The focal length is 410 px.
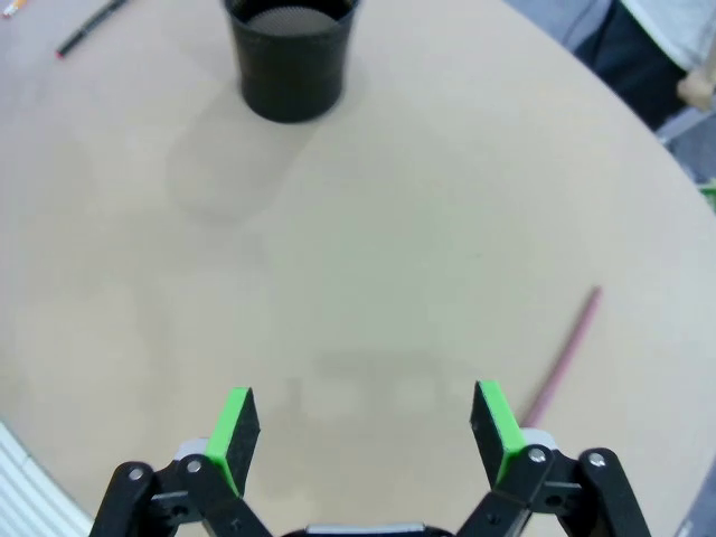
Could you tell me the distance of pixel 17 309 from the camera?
233 mm

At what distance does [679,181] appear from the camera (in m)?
0.334

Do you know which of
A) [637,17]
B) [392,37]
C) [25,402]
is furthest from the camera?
[637,17]

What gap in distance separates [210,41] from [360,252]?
0.221 meters

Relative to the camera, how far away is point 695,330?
1.018ft

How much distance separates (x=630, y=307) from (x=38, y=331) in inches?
18.96

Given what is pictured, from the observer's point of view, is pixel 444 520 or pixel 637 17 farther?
pixel 637 17

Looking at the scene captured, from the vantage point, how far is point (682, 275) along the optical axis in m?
0.316

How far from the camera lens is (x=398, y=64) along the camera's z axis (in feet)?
0.994

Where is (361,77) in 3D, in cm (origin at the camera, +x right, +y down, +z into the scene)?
(0.2, -16.4, 29.6)

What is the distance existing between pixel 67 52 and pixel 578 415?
553 mm

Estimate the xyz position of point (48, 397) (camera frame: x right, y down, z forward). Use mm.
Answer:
(-229, 84, 229)

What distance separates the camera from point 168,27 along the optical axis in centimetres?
28.0

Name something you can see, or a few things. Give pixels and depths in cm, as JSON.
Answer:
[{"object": "thin reddish-brown pen", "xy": [565, 356], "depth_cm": 28.3}]

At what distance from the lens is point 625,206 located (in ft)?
1.037

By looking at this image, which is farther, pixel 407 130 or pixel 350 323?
pixel 407 130

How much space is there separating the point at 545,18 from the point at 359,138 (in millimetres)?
1906

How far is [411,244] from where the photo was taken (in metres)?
0.281
